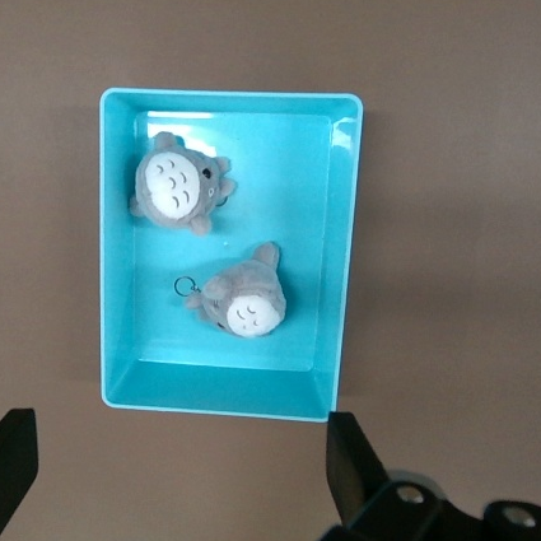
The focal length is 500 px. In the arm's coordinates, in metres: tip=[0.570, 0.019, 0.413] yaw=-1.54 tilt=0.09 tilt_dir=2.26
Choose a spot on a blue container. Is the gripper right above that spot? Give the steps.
Blue container: pixel (289, 145)
Spot straight below the gripper: (231, 254)
Error right in the image ~ 0.067 m
Error up in the image ~ 0.124 m
Image right, in the arm's axes = (cos(yaw), sin(yaw)) = (cos(-1.54), sin(-1.54)) = (0.031, -1.000)
Image up, in the arm's axes = (-sin(yaw), cos(yaw)) = (1.000, 0.031)
Move = error right * image right + error up * image up = 0.067 * (0.031, -1.000) + 0.124 * (1.000, 0.031) = (0.126, -0.063) m
New position = tip + move = (0.570, 0.019) + (0.126, -0.063) = (0.696, -0.044) m
Length of the move = sqrt(0.126**2 + (-0.063)**2) = 0.141 m
Lined up (within 0.02 m)? 0.141 >= 0.02, so no
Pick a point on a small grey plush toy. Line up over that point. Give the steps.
Small grey plush toy: pixel (181, 185)
Spot straight below the gripper: (231, 254)
Error right in the image ~ -0.046 m
Error up in the image ~ 0.082 m
Image right, in the arm's axes = (cos(yaw), sin(yaw)) = (cos(-1.54), sin(-1.54)) = (0.031, -1.000)
Image up, in the arm's axes = (-sin(yaw), cos(yaw)) = (1.000, 0.031)
Move = error right * image right + error up * image up = -0.046 * (0.031, -1.000) + 0.082 * (1.000, 0.031) = (0.081, 0.049) m
New position = tip + move = (0.570, 0.019) + (0.081, 0.049) = (0.651, 0.068) m
Length of the move = sqrt(0.081**2 + 0.049**2) = 0.095 m
Already lined up (within 0.02 m)? 0.095 >= 0.02, so no
